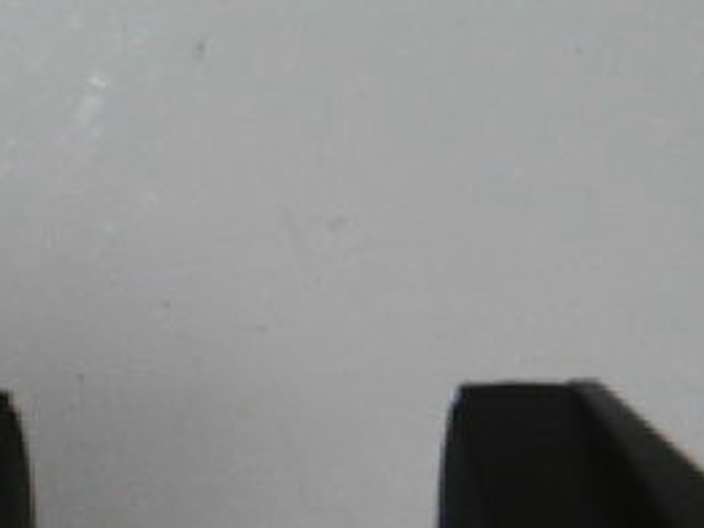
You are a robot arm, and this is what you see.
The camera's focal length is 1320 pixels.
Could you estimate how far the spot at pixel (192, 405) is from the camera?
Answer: roughly 13.1 inches
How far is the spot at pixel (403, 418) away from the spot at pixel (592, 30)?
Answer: roughly 5.1 inches
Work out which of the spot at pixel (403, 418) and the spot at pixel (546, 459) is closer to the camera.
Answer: the spot at pixel (546, 459)
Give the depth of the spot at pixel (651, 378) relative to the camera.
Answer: roughly 14.1 inches
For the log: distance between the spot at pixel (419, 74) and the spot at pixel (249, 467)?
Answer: roughly 4.7 inches
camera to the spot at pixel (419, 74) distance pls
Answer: roughly 14.7 inches
